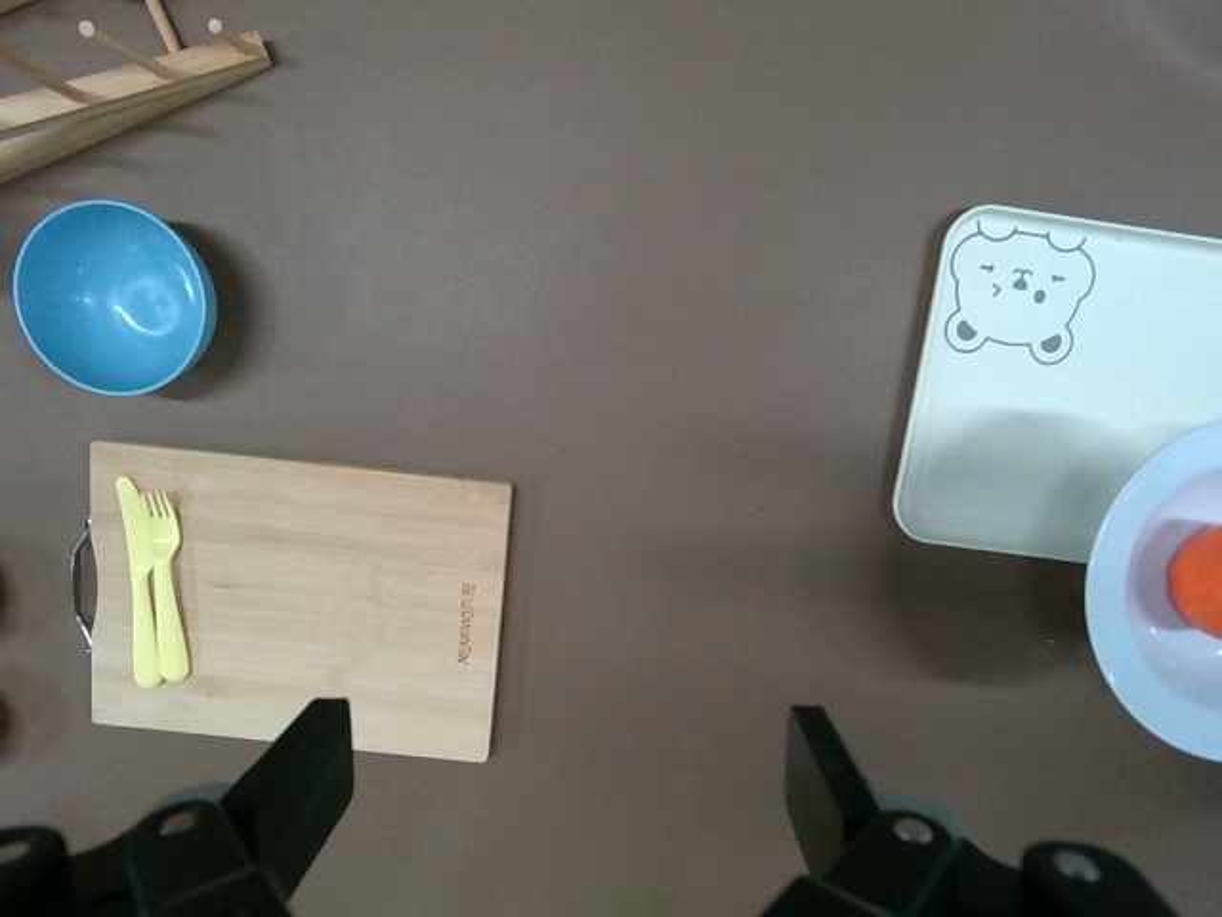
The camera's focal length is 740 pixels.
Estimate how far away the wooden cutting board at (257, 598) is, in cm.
59.3
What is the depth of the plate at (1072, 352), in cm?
58.2
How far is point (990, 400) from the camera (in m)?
0.586
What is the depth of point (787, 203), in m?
0.564
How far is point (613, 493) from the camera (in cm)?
59.6
